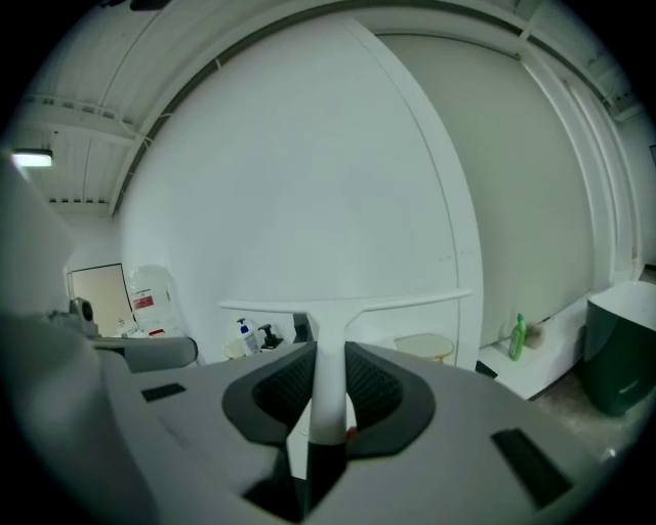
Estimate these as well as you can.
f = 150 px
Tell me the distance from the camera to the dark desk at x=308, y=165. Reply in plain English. I can't see the dark desk here.
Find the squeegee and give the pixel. x=328, y=362
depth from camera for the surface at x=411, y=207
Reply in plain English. In camera coordinates, the surface at x=411, y=207 has a depth of 399 mm.
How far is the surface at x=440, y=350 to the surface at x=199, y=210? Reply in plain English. The actual distance between the surface at x=440, y=350 and the surface at x=199, y=210 is close to 1100 mm.
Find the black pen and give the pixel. This image doesn't seem to have a black pen in it.
